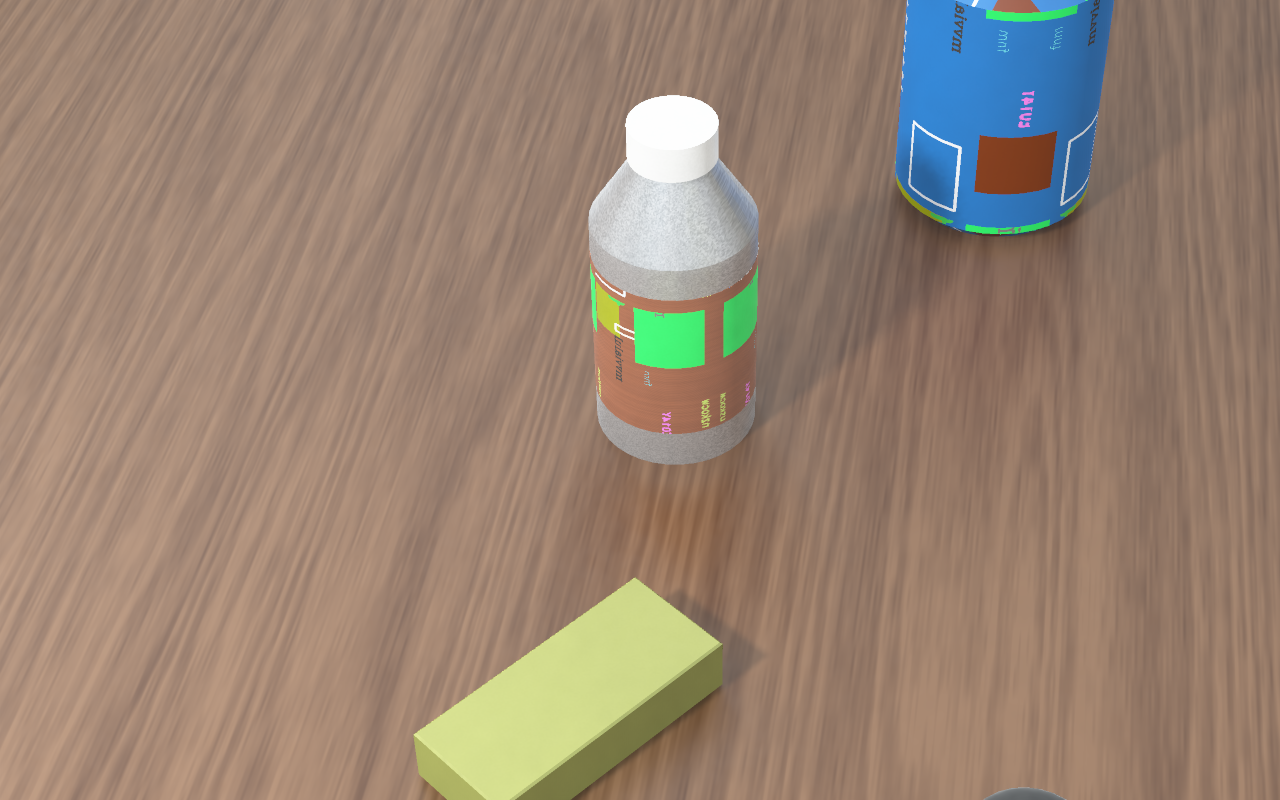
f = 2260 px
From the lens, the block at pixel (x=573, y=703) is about 68.9 cm away.
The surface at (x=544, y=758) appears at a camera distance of 67.4 cm.
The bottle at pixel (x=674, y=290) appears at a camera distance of 74.0 cm.
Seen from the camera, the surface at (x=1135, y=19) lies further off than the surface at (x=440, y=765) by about 31.5 cm.
